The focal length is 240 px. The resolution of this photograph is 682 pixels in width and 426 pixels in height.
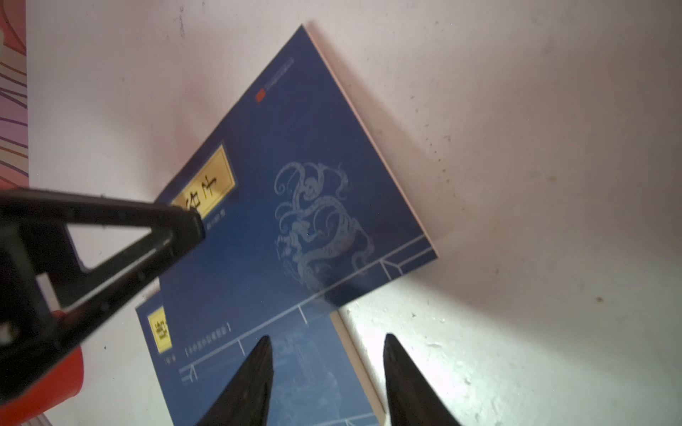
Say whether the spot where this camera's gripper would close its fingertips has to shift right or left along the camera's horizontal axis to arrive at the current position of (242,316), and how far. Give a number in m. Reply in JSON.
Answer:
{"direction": "left", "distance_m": 0.061}

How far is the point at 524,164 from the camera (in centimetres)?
10.2

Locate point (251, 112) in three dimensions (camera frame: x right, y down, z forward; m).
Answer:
(-0.051, -0.060, 0.153)

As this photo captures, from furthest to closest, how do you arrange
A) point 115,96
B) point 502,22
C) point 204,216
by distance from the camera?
point 115,96, point 204,216, point 502,22

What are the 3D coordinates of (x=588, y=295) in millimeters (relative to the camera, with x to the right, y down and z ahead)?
(104, 31, 96)

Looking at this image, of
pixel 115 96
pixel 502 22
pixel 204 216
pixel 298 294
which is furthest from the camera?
pixel 115 96

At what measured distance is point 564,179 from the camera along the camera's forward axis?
0.097 metres

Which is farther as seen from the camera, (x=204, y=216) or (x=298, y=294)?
(x=204, y=216)

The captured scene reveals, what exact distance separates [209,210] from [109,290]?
7.5 centimetres

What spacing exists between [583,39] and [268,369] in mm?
169

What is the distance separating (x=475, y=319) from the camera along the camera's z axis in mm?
113

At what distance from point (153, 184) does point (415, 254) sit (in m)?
0.219

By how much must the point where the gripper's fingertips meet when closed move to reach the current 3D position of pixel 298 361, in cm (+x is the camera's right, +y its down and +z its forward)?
(-2.1, 3.7, 5.6)

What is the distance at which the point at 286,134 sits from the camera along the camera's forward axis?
142mm

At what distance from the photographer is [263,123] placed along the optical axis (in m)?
0.149

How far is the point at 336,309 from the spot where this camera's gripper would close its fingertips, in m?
0.047

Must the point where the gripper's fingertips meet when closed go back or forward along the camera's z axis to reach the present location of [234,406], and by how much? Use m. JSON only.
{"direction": "back", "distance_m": 0.033}

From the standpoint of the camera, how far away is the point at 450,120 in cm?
11.3

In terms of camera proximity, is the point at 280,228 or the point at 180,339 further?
the point at 180,339

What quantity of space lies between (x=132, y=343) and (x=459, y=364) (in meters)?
0.291

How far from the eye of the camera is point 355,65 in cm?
12.9

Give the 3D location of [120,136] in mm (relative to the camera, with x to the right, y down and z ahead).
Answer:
(-199, -67, 226)

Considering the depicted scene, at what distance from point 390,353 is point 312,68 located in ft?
0.444

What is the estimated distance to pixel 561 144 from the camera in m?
0.097

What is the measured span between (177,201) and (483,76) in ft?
0.696

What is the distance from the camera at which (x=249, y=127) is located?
0.504 ft

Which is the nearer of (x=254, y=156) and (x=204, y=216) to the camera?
(x=254, y=156)
